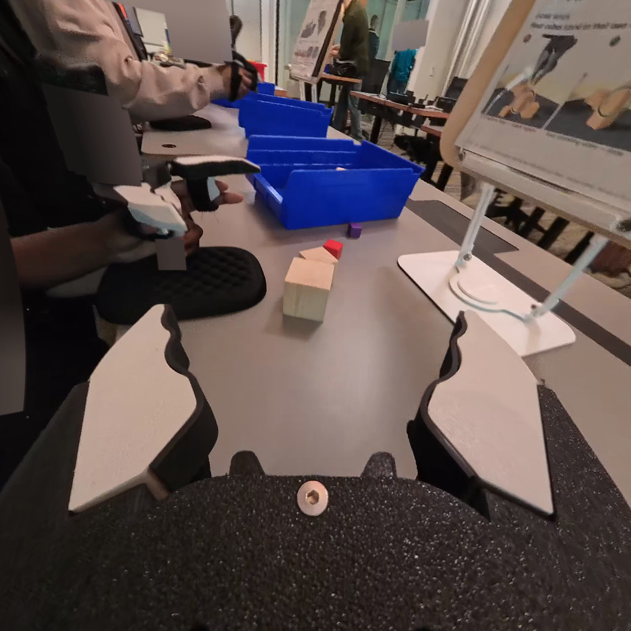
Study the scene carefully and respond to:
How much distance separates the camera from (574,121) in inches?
10.00

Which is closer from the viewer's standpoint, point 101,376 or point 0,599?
point 0,599

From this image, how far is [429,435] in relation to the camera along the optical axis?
0.219ft

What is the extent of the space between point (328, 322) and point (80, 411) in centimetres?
26.2

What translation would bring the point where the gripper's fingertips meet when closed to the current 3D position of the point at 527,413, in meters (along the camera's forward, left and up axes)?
(-0.073, -0.056, -0.035)

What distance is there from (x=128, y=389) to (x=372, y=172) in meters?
0.490

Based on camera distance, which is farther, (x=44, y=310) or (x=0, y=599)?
(x=44, y=310)

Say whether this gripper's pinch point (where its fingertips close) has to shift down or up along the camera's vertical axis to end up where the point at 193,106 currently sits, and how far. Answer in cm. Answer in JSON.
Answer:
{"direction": "up", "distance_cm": 59.4}

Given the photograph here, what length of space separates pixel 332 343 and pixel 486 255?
393 mm

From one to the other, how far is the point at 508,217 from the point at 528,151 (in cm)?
254.7

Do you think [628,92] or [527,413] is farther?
[628,92]

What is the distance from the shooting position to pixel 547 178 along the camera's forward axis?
0.885 feet

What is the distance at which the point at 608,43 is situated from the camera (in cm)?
23.5

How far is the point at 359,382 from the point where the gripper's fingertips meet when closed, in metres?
0.149

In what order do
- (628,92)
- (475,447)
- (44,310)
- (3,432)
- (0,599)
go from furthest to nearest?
(44,310) → (628,92) → (3,432) → (475,447) → (0,599)

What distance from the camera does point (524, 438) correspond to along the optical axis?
0.064m

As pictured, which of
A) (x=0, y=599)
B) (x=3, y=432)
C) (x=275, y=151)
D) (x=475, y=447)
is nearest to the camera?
(x=0, y=599)

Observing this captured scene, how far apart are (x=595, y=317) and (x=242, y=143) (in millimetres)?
940

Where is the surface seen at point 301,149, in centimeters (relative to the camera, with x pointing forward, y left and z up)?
(57.8, 3.1, 36.2)

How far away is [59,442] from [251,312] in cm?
25.7

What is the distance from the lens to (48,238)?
300 millimetres

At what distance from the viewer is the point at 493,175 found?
0.305 m

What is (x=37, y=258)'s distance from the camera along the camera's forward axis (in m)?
0.301

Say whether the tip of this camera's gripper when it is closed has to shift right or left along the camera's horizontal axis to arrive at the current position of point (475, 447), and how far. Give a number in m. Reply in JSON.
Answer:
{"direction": "right", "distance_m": 0.037}

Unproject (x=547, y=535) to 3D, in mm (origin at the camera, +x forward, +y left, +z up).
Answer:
(48, -42, -40)

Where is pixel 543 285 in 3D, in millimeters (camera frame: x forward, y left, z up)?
(448, -386, 50)

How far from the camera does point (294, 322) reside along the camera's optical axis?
0.312 meters
